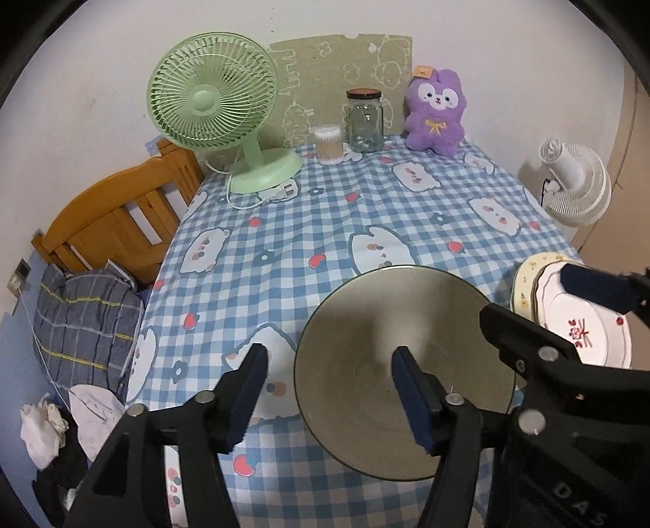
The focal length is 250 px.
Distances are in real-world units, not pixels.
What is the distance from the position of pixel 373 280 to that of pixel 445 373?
0.079 metres

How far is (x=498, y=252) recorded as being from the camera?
0.944 feet

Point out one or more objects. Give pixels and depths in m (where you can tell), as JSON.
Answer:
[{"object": "purple plush toy", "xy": [437, 114], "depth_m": 0.401}, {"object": "grey-green bowl", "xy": [366, 325], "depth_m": 0.162}, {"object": "glass jar", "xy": [365, 122]}, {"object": "green fan", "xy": [215, 106], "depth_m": 0.267}, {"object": "cotton-swab tub", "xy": [328, 144], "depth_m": 0.435}]

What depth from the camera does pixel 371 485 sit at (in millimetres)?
160

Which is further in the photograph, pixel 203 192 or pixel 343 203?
pixel 203 192

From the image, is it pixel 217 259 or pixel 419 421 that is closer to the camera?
pixel 419 421

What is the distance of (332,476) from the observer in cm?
17.0

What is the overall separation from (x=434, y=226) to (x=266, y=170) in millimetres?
333

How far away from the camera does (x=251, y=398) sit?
0.282ft

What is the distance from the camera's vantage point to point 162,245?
2.300 feet

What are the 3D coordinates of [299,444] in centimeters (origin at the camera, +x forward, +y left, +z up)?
(19.0, 2.5, -14.5)

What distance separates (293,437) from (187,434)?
173mm

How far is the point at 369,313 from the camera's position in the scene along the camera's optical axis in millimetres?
162

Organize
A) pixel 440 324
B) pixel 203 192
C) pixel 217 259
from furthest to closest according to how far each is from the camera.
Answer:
pixel 203 192, pixel 217 259, pixel 440 324

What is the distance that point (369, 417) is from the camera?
138 mm

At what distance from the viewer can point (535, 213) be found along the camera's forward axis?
332mm

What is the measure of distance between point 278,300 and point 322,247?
0.095 meters

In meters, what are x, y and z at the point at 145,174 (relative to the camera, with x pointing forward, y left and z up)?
(0.484, 0.485, 0.291)
